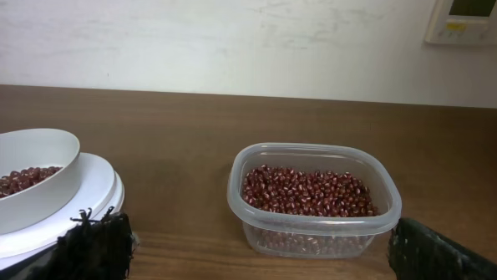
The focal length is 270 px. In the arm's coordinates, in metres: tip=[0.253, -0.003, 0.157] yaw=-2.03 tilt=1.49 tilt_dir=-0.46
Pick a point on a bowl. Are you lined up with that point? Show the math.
Bowl: at (299, 236)
Where the gripper would land if it went straight down: below the picture
Error right in the picture ≈ 0.034 m
Error up in the picture ≈ 0.096 m
Picture right, in the arm's axes = (cos(yaw), sin(yaw)) = (cos(-2.03), sin(-2.03)) = (-0.443, -0.896)
Picture up, in the arm's axes = (-sin(yaw), cos(yaw)) = (0.896, -0.443)
Move = error right × picture right + error up × picture up = 0.034 × (-0.443, -0.896) + 0.096 × (0.896, -0.443) = (0.071, -0.073) m
Target = tip + move = (0.253, -0.003) + (0.071, -0.073) = (0.324, -0.076) m
Length of the move = √(0.071² + (-0.073)²) = 0.102 m
Lined up (within 0.02 m)? 0.102 ≥ 0.02, so no
